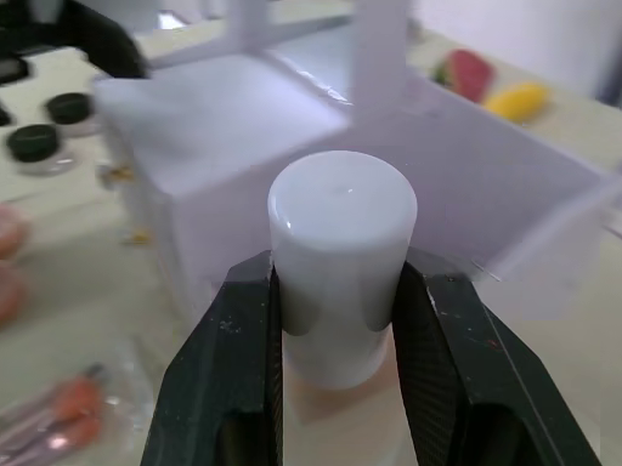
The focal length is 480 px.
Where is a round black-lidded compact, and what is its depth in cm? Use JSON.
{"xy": [37, 147], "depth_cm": 44.8}
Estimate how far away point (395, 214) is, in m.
0.077
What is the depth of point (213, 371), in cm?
6.3
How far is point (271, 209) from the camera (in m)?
0.081
